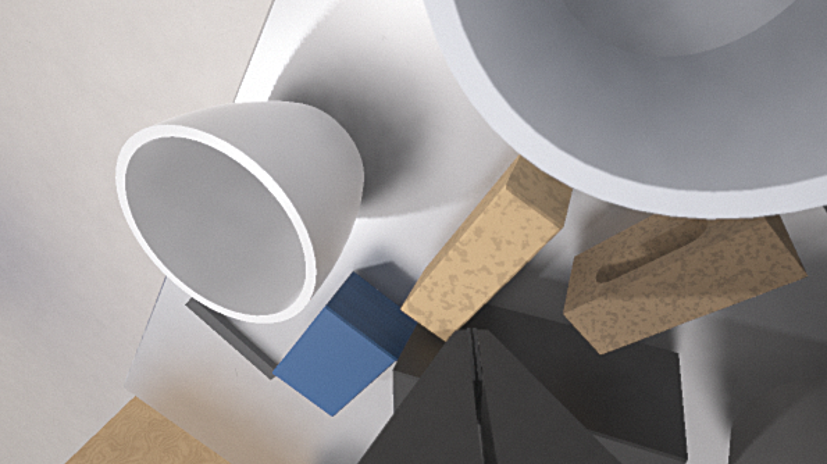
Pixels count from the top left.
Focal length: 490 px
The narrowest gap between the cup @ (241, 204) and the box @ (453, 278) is 0.030 m.
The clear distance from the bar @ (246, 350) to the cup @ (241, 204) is 0.098 m.
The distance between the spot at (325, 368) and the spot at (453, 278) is 0.094 m.
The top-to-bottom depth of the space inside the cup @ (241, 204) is 0.050 m.
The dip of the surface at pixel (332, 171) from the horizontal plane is 80 degrees.
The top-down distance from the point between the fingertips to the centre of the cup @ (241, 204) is 0.088 m.
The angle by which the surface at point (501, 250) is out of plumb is 90 degrees.
